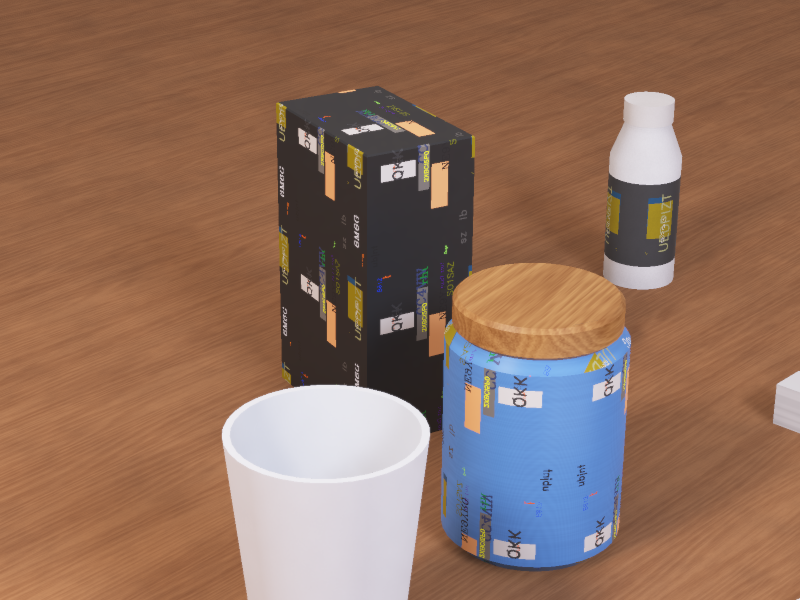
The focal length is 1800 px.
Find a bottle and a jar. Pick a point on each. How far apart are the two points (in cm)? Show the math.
Bottle: at (643, 195), depth ≈ 107.6 cm
Jar: at (534, 415), depth ≈ 77.0 cm
Offset in the image plane ≈ 14.3 cm
Depth offset = 107.6 - 77.0 = 30.6 cm
Total distance = sqrt(offset in the image plane^2 + depth offset^2) = sqrt(14.3^2 + 30.6^2) = 33.8 cm
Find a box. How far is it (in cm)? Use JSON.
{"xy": [371, 242], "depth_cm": 86.5}
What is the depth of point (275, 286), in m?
1.10
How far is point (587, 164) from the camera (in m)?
1.31
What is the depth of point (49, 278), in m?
1.11
